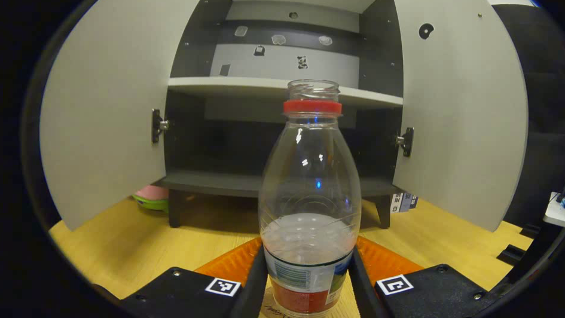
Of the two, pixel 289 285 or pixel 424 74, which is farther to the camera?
pixel 424 74

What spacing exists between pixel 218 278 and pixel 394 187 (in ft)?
1.189

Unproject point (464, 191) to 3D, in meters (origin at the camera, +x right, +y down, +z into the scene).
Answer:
(0.245, 0.060, 0.170)

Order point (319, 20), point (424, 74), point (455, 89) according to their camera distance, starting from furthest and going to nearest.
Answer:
point (319, 20)
point (424, 74)
point (455, 89)

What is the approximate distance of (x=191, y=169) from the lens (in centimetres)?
39.0

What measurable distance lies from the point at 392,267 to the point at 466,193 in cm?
20.4

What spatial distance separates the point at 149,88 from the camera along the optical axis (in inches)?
8.69

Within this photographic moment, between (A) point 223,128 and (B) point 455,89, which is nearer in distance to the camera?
(B) point 455,89

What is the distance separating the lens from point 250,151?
57.0cm

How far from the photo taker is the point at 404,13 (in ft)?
0.772

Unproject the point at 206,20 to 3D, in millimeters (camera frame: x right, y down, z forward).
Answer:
(-217, -394, 342)

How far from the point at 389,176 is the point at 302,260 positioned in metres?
0.358

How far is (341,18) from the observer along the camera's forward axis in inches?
18.58

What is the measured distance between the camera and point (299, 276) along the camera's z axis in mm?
96

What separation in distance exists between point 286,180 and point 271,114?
0.469 meters

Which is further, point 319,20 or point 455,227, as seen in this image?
point 319,20

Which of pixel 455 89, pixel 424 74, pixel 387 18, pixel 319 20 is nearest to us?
pixel 455 89

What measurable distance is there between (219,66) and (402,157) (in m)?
0.582

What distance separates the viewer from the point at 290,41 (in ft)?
1.637

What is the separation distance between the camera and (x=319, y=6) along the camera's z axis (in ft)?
1.492

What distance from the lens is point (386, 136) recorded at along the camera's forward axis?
1.254 ft

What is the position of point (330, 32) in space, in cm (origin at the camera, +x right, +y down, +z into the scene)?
(14.6, -47.6, 49.0)

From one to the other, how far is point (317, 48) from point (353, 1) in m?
0.246
